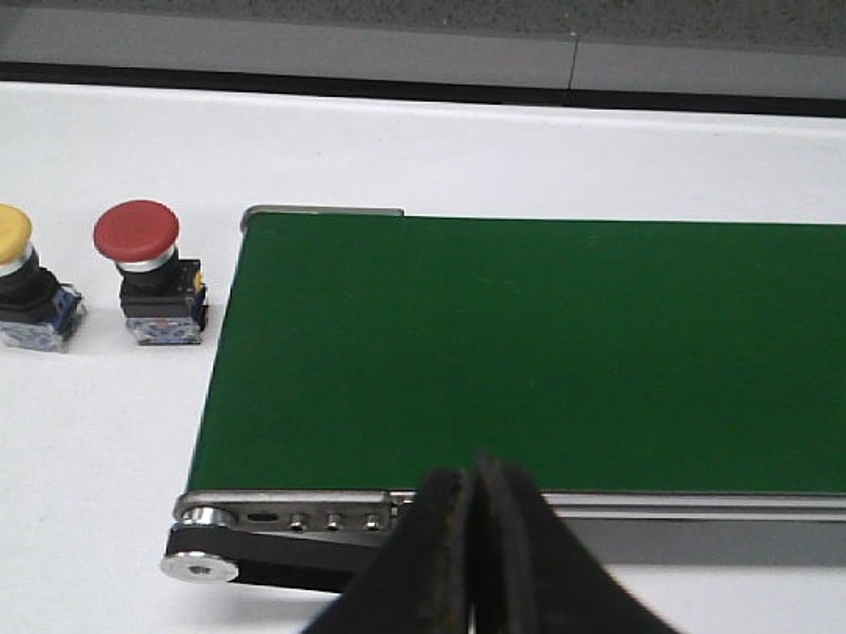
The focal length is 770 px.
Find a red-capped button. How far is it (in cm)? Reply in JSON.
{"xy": [135, 230], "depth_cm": 36.2}
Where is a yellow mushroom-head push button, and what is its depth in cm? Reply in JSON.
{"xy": [35, 312], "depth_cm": 38.6}
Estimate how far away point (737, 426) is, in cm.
32.0
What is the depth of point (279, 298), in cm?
35.1
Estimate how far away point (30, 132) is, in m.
0.51
